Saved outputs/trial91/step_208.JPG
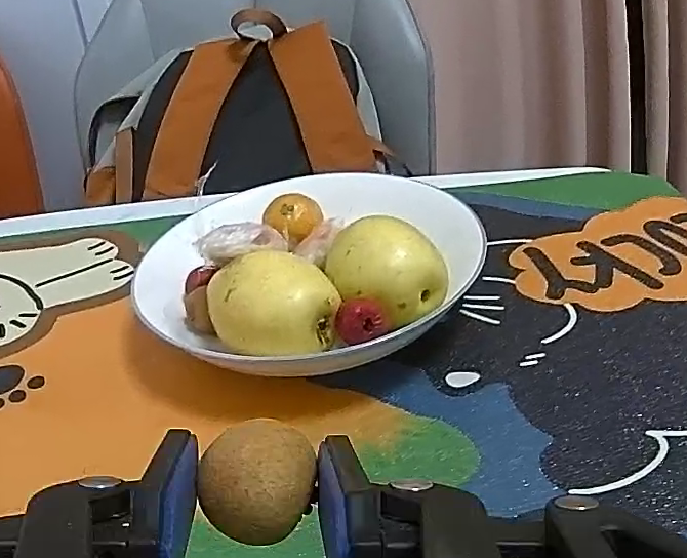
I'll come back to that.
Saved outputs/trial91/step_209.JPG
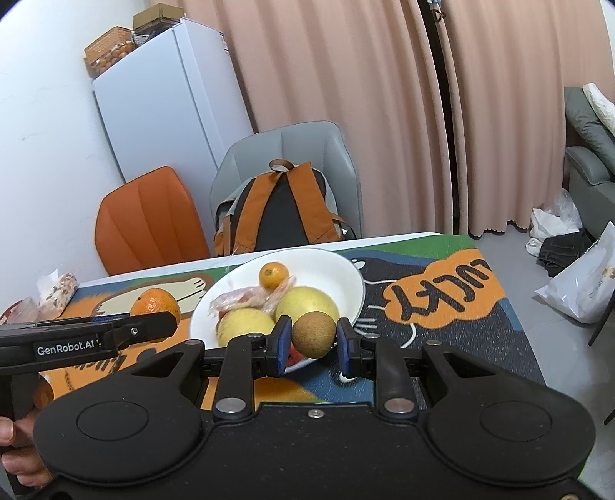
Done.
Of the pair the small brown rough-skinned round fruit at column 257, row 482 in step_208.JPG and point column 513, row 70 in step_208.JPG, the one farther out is point column 513, row 70 in step_208.JPG.
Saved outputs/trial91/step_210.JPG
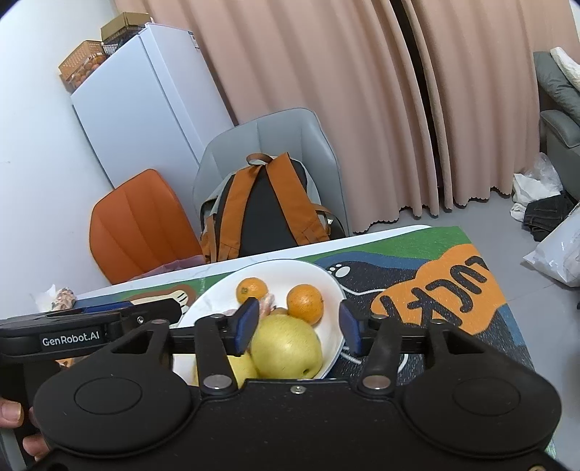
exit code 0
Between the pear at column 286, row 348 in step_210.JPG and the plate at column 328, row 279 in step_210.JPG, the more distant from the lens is the plate.
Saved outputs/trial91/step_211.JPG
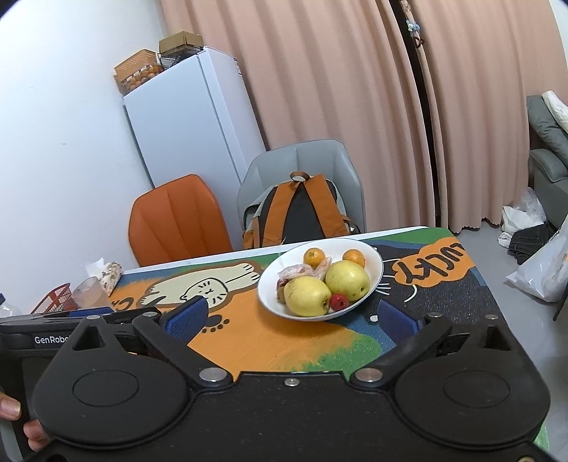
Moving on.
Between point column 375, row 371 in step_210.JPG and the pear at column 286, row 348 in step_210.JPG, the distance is 0.153 meters.
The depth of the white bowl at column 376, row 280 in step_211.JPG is 0.362 meters.
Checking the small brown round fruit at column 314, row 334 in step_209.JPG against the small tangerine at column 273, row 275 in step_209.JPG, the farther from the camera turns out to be the small tangerine.
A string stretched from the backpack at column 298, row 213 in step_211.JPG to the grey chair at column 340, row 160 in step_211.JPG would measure 0.232 meters.
